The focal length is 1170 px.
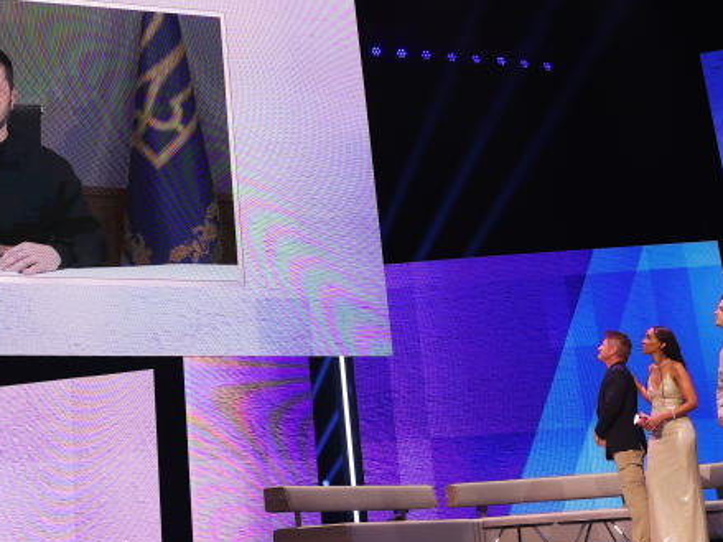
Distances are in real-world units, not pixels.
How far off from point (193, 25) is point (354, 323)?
2249 millimetres

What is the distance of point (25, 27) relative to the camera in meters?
7.19

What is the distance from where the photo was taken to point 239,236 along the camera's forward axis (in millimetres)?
7449

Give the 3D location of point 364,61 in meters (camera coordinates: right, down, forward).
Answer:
(0.02, -1.70, 9.57)

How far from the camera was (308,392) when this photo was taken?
8.95 m

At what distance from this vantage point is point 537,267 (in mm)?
9889

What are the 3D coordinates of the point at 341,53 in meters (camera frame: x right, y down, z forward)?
(-0.14, -1.52, 8.20)

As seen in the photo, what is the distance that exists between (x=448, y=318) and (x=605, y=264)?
139 cm

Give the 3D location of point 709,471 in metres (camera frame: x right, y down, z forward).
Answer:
(2.51, 1.46, 8.98)

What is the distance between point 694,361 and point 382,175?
2974 millimetres

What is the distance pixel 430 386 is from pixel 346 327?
213 cm

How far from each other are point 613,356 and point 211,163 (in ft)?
9.10

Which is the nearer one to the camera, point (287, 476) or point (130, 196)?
point (130, 196)

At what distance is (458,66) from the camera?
9.85 meters

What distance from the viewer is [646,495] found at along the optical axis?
21.9 feet

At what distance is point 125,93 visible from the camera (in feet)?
24.1

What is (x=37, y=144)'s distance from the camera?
6.98 m

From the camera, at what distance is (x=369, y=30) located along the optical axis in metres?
9.30

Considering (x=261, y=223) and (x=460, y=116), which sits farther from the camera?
(x=460, y=116)

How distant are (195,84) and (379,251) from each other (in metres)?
1.65

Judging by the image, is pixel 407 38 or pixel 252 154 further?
pixel 407 38
